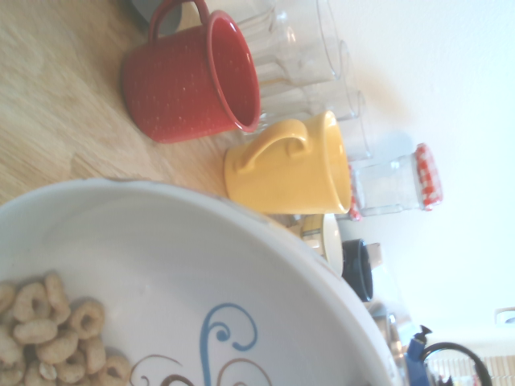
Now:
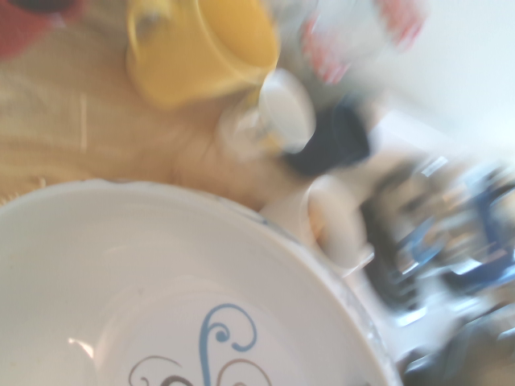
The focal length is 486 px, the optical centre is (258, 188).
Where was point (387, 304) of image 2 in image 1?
out of view
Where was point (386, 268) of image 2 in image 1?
out of view
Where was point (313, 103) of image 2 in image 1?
hidden
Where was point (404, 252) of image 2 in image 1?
out of view
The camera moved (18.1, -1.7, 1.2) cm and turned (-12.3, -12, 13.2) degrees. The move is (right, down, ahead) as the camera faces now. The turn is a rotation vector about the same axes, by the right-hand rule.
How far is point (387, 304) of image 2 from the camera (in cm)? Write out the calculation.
Match in image 1: out of view, so can't triangulate
Estimated depth ≈ 72.3 cm
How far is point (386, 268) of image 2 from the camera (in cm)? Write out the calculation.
Match in image 1: out of view, so can't triangulate
Estimated depth ≈ 71.5 cm
